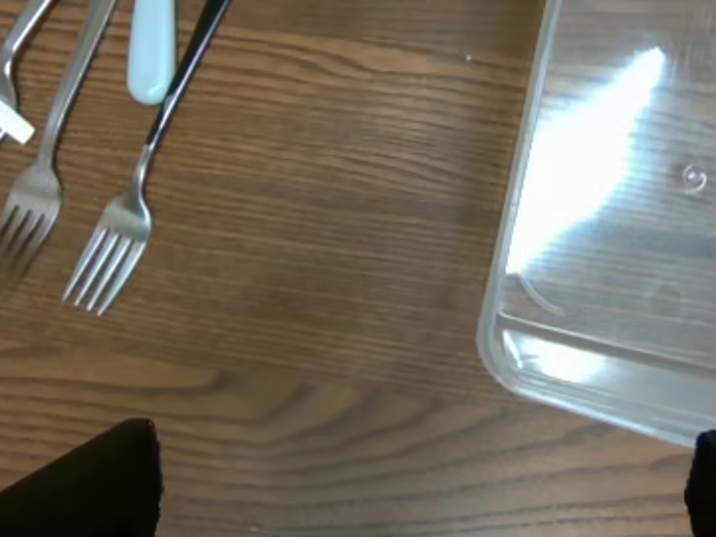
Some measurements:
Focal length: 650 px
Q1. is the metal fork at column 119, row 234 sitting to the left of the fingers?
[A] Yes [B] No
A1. [A]

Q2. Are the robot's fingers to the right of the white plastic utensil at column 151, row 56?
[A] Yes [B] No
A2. [A]

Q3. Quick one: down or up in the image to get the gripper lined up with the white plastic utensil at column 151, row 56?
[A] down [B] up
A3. [B]

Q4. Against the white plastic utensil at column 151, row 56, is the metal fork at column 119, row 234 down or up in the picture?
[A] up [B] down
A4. [B]

